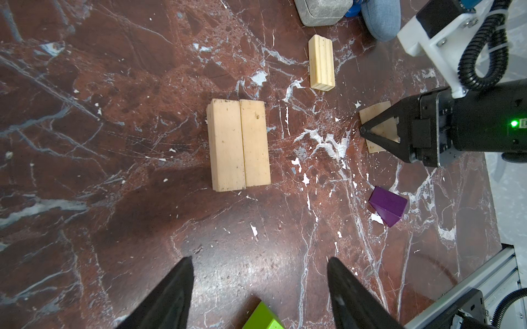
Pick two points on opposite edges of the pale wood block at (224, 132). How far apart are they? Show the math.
True size ≈ 7.4 cm
Opposite edges: (222, 99), (229, 190)
Size in pixels = √((229 − 222)² + (190 − 99)²) = 91 px
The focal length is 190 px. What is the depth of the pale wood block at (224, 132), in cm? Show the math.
Distance from the camera = focal length × true size / size in pixels = 190 × 7.4 / 91 = 15.5 cm
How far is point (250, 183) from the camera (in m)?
0.17
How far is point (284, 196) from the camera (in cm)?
21.2
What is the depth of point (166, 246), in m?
0.16
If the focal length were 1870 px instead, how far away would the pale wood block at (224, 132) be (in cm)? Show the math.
Distance from the camera = focal length × true size / size in pixels = 1870 × 7.4 / 91 = 152.1 cm
